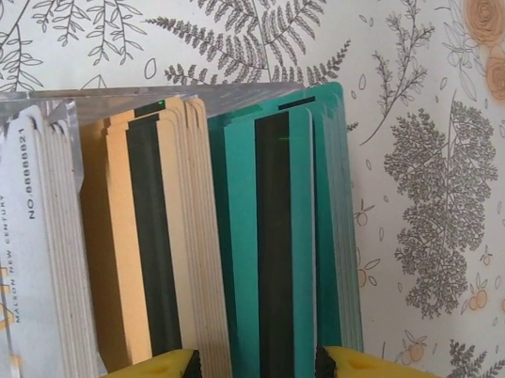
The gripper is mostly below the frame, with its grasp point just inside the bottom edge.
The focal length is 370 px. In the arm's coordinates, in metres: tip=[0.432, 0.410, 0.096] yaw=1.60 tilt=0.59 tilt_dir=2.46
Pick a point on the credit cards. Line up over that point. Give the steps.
Credit cards: pixel (158, 245)
Spot straight below the gripper: (238, 348)
Offset right in the picture ≈ -0.021 m
Offset up in the picture ≈ 0.031 m
Picture right, in the arm's axes = (cos(yaw), sin(yaw)) = (cos(1.60), sin(1.60)) = (-0.029, 1.000)
Picture up, in the arm's axes = (-sin(yaw), cos(yaw)) = (-1.000, -0.029)
Move = offset right × picture right + offset up × picture up = -0.021 × (-0.029, 1.000) + 0.031 × (-1.000, -0.029) = (-0.030, -0.022) m
Goal = tip + move = (0.432, 0.410) + (-0.030, -0.022) = (0.402, 0.388) m
Length of the move = √((-0.030)² + (-0.022)²) = 0.037 m
Lined up before moving (within 0.02 m)? 0.037 ≥ 0.02, so no
